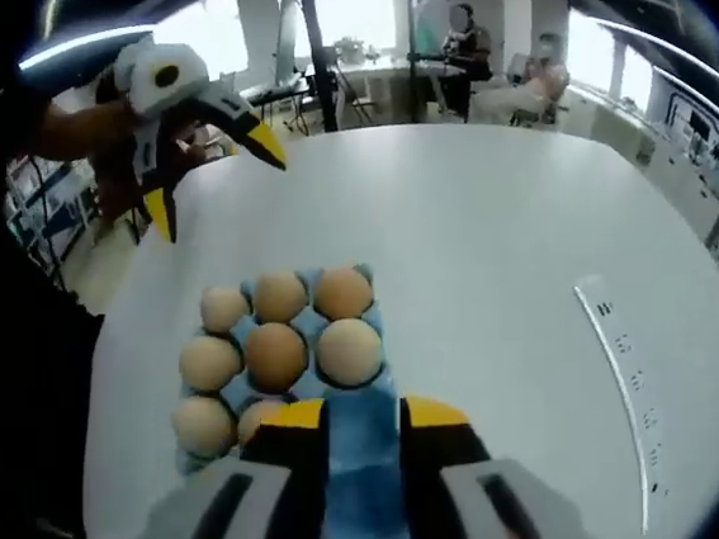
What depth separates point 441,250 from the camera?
245mm

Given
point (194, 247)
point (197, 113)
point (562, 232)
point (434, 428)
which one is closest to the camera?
point (434, 428)

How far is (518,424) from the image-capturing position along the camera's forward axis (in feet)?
0.438

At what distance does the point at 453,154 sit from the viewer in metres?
0.392

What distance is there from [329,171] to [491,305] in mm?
290

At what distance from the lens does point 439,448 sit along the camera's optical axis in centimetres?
6.6

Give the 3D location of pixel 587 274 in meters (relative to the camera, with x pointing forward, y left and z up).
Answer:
(0.207, -0.242, -0.004)

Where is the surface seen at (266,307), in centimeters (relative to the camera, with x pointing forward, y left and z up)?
(17.1, 6.3, -2.5)

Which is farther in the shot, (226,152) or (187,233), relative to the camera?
(226,152)

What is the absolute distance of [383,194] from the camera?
316 mm

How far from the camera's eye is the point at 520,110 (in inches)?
61.34

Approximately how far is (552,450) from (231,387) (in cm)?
21.7

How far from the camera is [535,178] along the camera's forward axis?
0.337 m

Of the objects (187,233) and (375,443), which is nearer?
(375,443)

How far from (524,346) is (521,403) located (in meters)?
0.046

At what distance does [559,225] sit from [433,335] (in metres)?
0.233

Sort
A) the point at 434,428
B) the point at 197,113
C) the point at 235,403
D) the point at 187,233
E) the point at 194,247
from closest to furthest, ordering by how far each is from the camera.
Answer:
the point at 434,428, the point at 235,403, the point at 197,113, the point at 194,247, the point at 187,233

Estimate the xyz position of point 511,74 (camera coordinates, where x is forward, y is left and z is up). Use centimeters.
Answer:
(218.5, -182.3, 239.0)

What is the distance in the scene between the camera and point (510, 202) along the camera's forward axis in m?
0.294

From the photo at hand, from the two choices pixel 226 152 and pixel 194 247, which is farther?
pixel 226 152

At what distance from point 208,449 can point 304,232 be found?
0.225 metres

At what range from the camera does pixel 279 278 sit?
17.9cm

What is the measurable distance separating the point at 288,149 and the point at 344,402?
0.469 meters
